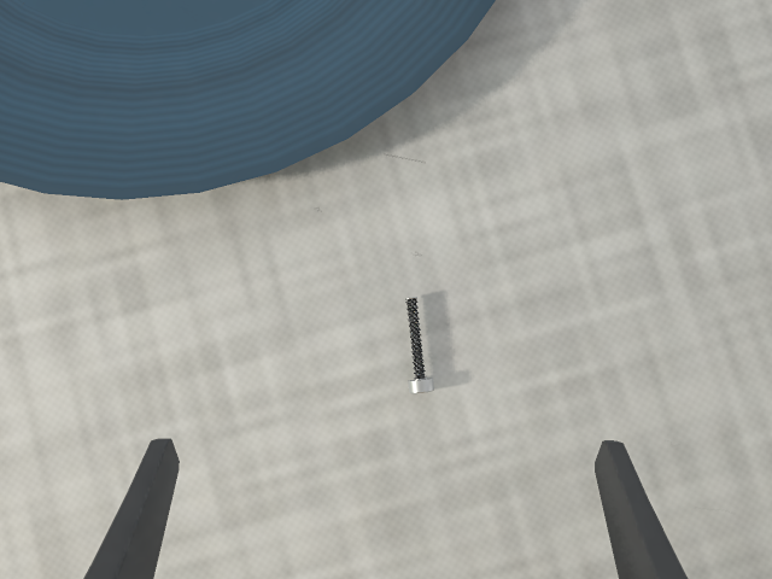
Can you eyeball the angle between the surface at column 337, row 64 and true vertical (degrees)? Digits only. 79
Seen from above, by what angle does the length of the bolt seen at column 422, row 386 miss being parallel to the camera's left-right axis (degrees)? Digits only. 84
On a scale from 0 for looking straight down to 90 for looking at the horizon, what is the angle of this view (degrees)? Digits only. 5
